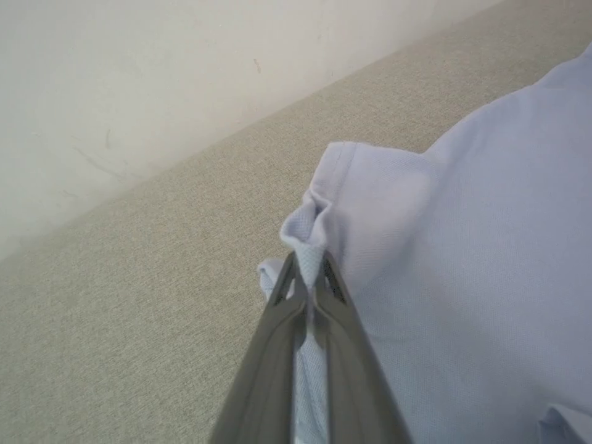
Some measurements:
3D distance between the spot at pixel (478, 264) and the spot at pixel (171, 281) ... 21.4 cm
larger camera distance the spot at pixel (462, 182) or the garment located at (514, 246) ... The spot at pixel (462, 182)
the spot at pixel (478, 264) distance from viewpoint ... 17.8 cm
camera proximity the spot at pixel (171, 281) vs the spot at pixel (115, 407) ... The spot at pixel (115, 407)
the spot at pixel (480, 21) depth from viewpoint ... 37.7 cm
